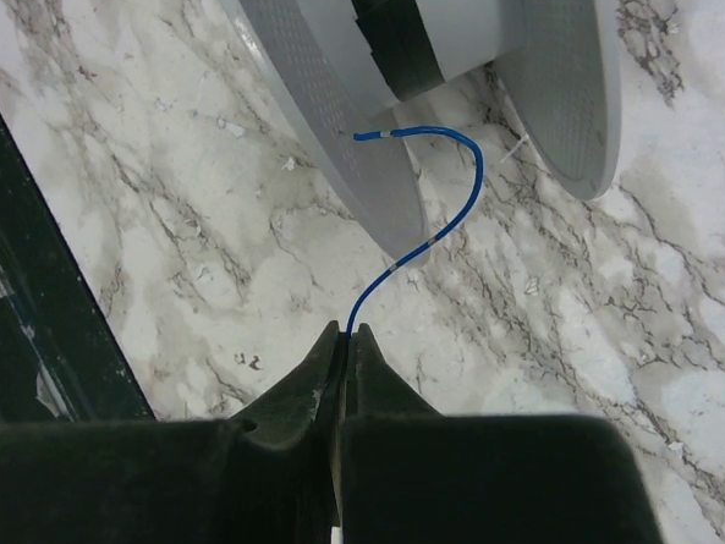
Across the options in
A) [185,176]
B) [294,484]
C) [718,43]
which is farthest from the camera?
[185,176]

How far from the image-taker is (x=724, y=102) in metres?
0.235

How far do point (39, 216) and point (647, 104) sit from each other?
39.6 centimetres

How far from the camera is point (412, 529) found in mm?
29

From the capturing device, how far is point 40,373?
366 mm

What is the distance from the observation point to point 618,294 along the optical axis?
0.860 feet

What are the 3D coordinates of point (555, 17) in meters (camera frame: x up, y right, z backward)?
(0.063, 0.048, -0.116)

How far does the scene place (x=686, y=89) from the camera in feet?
0.782

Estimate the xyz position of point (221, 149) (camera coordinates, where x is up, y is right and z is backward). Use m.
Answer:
(0.077, -0.089, -0.303)

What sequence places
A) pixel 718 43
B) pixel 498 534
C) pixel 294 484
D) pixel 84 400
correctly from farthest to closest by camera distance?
pixel 84 400
pixel 718 43
pixel 294 484
pixel 498 534

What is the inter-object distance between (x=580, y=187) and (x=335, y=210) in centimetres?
15.7

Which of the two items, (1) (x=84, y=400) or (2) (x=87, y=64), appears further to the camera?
(1) (x=84, y=400)

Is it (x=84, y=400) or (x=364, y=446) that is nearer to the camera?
(x=364, y=446)

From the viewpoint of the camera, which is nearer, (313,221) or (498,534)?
(498,534)

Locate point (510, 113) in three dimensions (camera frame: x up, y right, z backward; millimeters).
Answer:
(87, 81, -260)

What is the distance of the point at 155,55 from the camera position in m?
0.303

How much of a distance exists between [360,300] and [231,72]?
0.524ft

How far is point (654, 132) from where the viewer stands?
0.803ft

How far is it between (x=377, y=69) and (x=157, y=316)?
25.2 cm

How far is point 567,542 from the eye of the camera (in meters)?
0.027

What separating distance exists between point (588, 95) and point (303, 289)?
0.217 meters

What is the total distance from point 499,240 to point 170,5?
24.7cm

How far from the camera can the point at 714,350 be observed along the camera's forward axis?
0.837ft
